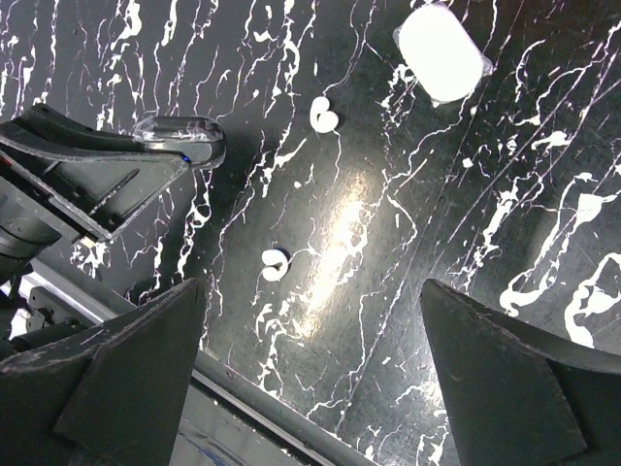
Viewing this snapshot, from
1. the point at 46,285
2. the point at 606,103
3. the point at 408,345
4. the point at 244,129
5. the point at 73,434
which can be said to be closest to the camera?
the point at 73,434

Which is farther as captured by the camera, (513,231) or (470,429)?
(513,231)

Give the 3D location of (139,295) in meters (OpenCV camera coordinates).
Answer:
(-0.196, 0.065, 0.422)

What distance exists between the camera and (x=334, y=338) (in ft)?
1.072

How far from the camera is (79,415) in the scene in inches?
2.79

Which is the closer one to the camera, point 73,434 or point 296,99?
point 73,434

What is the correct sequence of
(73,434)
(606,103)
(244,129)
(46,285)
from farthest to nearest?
(46,285)
(244,129)
(606,103)
(73,434)

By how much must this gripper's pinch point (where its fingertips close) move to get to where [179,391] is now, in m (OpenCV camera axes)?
(-0.041, 0.030, -0.029)

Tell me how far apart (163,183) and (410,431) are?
277mm

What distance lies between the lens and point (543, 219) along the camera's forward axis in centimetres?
25.4

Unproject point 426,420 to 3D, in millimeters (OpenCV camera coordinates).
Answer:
(89, 146, 300)

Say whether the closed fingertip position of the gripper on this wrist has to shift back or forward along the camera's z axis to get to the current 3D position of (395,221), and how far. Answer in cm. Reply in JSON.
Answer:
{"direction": "forward", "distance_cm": 14.6}

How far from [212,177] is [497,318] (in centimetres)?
31.2

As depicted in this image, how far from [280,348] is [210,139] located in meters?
0.194

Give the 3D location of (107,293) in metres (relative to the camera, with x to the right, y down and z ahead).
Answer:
(-0.245, 0.067, 0.447)

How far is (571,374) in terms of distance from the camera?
61 mm

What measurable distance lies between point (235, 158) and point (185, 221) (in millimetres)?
87

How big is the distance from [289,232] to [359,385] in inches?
5.67

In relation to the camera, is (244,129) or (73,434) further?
(244,129)

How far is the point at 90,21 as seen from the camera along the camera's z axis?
41.3cm

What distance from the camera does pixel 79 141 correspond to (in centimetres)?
28.7

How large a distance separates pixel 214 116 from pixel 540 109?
26.7cm

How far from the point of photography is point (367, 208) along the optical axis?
0.304 meters

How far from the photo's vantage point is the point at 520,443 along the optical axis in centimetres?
7.8

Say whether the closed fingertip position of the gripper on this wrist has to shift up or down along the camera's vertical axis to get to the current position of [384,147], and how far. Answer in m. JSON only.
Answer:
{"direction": "up", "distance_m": 0.089}

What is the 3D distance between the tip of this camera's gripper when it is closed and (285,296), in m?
0.198

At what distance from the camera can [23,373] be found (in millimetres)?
61
